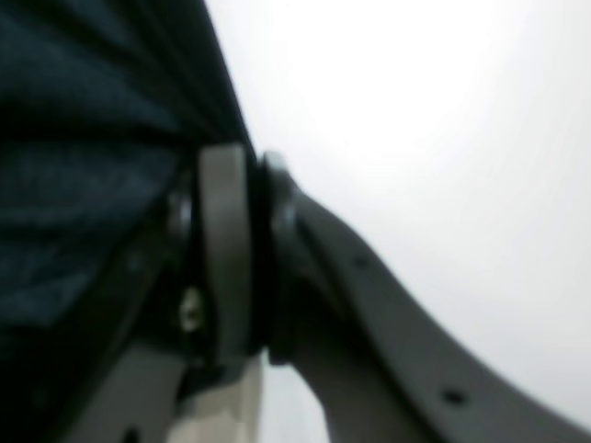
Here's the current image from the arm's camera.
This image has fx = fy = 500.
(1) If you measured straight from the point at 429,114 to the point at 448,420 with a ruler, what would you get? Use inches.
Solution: 3.9 inches
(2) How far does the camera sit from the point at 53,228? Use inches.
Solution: 4.1 inches
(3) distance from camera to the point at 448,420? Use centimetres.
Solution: 5.5 centimetres
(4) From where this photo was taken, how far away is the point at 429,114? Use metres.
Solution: 0.138 metres
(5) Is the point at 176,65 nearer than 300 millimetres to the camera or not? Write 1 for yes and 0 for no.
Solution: 1
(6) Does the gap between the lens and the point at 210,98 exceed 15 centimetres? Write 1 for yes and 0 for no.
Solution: 0
